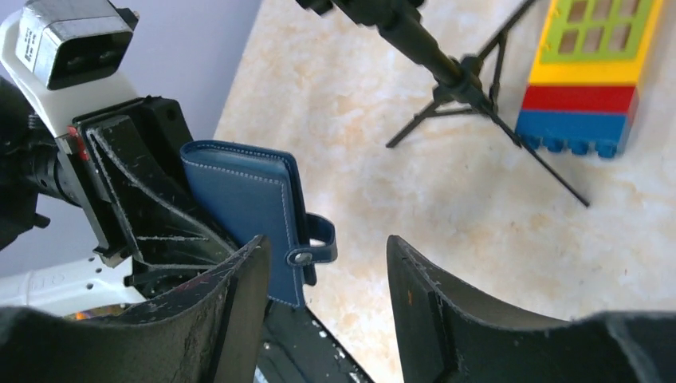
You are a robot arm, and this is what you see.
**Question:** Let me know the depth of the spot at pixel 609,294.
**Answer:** 22.7cm from the camera.

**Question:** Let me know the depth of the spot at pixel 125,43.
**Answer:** 19.3cm.

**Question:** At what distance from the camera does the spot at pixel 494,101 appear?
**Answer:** Maybe 29.7cm.

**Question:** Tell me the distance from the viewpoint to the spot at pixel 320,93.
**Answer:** Close to 47.0cm.

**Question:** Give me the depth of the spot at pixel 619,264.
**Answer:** I'd say 22.6cm.

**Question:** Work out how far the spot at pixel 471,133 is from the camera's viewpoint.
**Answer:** 31.2cm, roughly.

